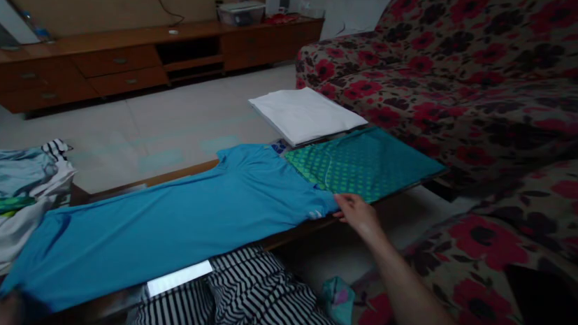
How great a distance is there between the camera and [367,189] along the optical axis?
1.886 feet

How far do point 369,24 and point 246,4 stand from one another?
38.95 inches

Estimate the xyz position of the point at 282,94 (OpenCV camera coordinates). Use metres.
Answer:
(-0.027, -0.362, 0.831)

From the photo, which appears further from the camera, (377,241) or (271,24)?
(271,24)

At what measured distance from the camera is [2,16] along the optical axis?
88.8 centimetres

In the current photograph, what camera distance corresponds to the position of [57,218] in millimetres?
426

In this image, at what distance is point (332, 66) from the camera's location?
105.5 centimetres

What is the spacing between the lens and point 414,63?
1.265 m

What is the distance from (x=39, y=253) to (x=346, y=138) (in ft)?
2.608

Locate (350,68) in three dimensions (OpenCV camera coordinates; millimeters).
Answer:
(314, -650, 1106)

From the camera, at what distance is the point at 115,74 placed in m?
1.227

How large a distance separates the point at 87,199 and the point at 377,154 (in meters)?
1.126

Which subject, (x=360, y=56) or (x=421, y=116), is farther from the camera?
(x=360, y=56)

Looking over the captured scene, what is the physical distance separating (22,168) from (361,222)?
779 mm

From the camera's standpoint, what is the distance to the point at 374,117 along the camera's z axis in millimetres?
1060

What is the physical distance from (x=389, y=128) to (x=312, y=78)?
0.541 metres

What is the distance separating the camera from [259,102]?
30.88 inches

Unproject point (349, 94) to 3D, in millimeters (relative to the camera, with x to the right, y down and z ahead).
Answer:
(281, -429, 1031)

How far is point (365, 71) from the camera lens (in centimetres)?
112.3

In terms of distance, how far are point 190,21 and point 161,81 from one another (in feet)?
2.423

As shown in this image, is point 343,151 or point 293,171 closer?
point 293,171

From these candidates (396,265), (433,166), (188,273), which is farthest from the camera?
(433,166)

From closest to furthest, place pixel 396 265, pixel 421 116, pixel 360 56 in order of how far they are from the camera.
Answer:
1. pixel 396 265
2. pixel 421 116
3. pixel 360 56
